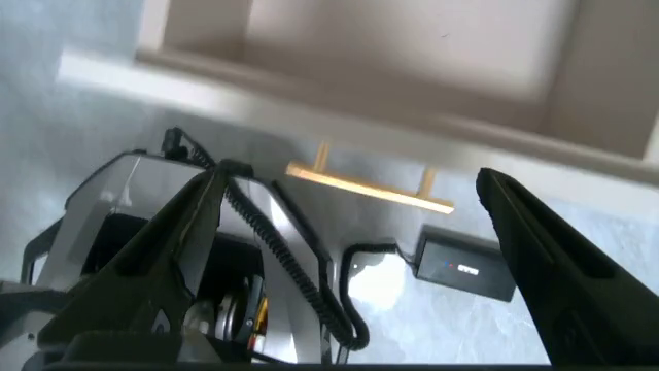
lens-to-surface at (x=613, y=59) distance (centimeters)	27.2
range to the surface at (x=431, y=298) (centimeters)	77.1
closer to camera (the surface at (x=601, y=127) vs the surface at (x=82, y=127))	surface at (x=601, y=127)
true distance the surface at (x=194, y=55) to the surface at (x=635, y=90) (centimeters)	32.4
camera range to the surface at (x=635, y=90) (centimeters)	24.1
the surface at (x=82, y=127) to the surface at (x=613, y=59) dist (centimeters)	100.0
